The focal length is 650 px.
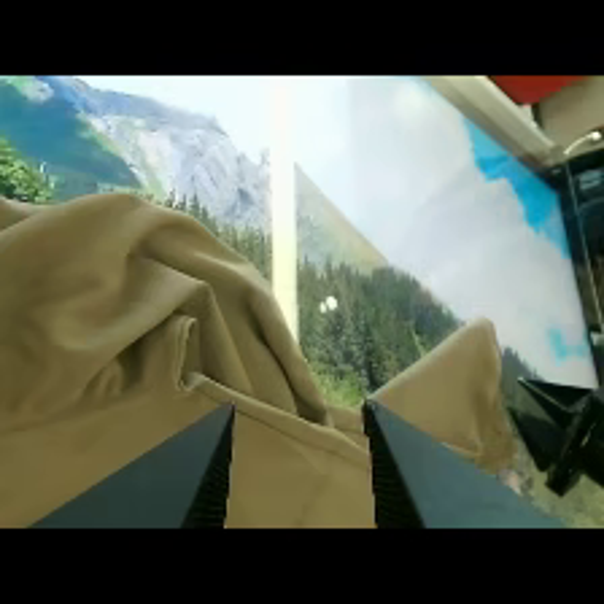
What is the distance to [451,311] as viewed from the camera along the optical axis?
0.789m

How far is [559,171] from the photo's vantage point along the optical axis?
1.246 meters

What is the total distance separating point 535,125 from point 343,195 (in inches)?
26.16

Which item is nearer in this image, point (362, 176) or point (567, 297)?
point (362, 176)

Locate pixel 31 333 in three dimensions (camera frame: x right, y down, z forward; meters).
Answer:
(-0.133, 0.011, 0.345)

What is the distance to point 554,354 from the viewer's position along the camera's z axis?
0.965m

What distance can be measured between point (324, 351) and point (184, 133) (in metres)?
0.232

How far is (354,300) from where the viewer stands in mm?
656

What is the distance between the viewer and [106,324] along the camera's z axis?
37.0cm

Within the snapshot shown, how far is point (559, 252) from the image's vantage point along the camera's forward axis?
112.3 centimetres

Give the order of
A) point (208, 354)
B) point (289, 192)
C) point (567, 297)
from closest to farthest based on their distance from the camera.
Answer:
1. point (208, 354)
2. point (289, 192)
3. point (567, 297)

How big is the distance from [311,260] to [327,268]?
0.022 m

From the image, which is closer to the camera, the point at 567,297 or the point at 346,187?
the point at 346,187

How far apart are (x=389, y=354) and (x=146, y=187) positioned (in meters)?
0.303

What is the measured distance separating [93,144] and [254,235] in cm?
16.2

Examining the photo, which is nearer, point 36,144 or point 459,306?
point 36,144

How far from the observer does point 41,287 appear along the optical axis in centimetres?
35.6

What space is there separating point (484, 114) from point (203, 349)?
0.847 m

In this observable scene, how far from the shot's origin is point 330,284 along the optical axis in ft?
2.091

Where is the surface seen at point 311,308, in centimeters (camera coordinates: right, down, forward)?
(2.8, -0.4, 60.6)

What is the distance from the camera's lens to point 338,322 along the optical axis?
0.626 m

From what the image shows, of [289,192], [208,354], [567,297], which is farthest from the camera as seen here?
[567,297]

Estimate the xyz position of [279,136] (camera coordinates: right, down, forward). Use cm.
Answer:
(-0.2, -18.1, 66.2)
